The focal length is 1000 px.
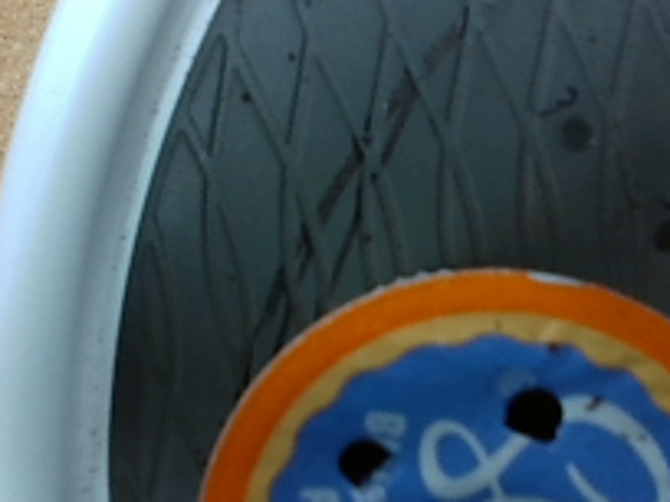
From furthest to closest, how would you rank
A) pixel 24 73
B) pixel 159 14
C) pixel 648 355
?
pixel 24 73
pixel 159 14
pixel 648 355

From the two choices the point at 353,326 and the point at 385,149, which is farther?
the point at 385,149

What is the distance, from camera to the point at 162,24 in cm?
11.8

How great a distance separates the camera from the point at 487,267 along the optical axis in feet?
0.41

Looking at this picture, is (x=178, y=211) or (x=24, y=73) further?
(x=24, y=73)

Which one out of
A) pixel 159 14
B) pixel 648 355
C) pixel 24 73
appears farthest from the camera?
pixel 24 73

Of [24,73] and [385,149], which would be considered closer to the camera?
[385,149]

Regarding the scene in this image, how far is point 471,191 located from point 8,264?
57 mm

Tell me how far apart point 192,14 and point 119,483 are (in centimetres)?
6.1

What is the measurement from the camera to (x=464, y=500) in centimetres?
8.7

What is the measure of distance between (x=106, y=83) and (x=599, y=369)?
0.07m

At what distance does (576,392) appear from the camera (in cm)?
8.5

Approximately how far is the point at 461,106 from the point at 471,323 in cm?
4.7

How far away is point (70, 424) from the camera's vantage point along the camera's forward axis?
0.13 meters

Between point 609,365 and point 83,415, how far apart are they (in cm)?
7.1

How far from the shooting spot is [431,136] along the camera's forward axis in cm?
12.4

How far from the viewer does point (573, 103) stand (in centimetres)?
12.3

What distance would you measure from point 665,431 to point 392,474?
0.02m

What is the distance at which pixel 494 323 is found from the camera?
84 millimetres

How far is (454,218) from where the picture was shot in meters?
0.13

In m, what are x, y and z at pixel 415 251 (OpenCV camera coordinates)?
(0.010, 0.000, 0.126)

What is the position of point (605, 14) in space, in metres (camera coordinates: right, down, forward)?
(0.033, -0.028, 0.122)

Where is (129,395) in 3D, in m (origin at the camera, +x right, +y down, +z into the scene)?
(-0.027, 0.019, 0.130)
